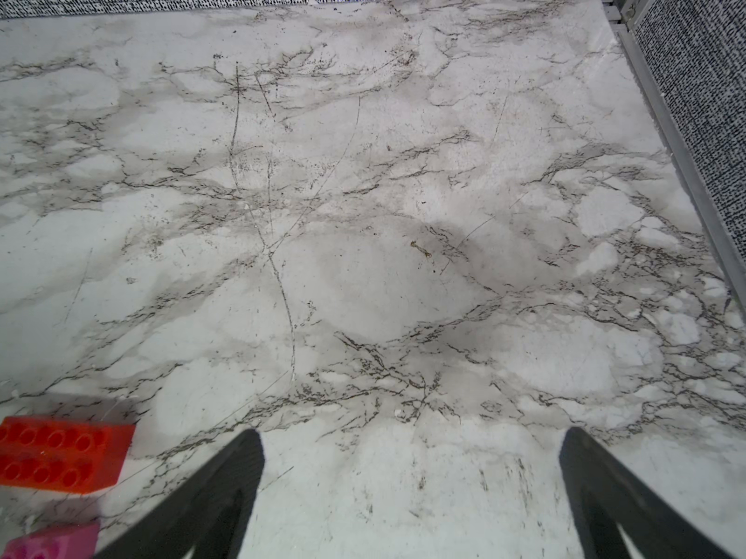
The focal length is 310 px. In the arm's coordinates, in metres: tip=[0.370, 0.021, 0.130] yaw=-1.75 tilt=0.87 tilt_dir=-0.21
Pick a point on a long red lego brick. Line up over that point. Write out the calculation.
Long red lego brick: pixel (53, 455)
Going straight down, the gripper lands at: (410, 431)
Offset right in the picture ~ -0.204 m
Offset up in the picture ~ -0.013 m
Picture right, in the arm's axes = (cos(yaw), sin(yaw)) = (cos(-1.75), sin(-1.75)) = (-0.178, -0.984)
Picture up, in the arm's axes = (-sin(yaw), cos(yaw)) = (0.984, -0.178)
Move = offset right * picture right + offset up * picture up = -0.204 * (-0.178, -0.984) + (-0.013) * (0.984, -0.178) = (0.024, 0.203) m
Target = tip + move = (0.370, 0.021) + (0.024, 0.203) = (0.394, 0.224) m
Distance to move = sqrt(0.024**2 + 0.203**2) = 0.204 m
Lined up before the move (within 0.02 m)? 0.204 >= 0.02, so no
